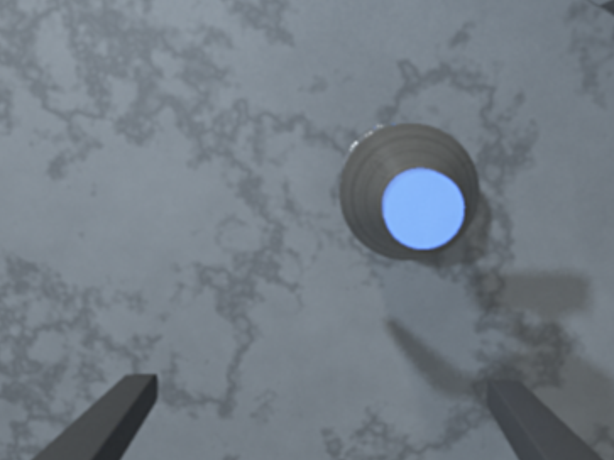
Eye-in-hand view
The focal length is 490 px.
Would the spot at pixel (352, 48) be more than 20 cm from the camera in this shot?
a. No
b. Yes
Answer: b.
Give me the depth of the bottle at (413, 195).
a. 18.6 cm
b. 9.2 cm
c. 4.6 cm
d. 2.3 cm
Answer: a.
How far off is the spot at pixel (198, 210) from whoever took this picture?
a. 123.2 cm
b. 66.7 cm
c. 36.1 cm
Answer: c.
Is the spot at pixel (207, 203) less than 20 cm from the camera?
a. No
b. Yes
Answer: a.
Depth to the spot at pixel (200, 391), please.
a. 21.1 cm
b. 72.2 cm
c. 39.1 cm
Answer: c.
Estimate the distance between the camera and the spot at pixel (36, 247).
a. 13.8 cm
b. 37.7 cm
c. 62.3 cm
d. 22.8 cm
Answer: b.
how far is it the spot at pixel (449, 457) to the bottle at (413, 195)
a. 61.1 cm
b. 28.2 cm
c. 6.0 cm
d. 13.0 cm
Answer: b.
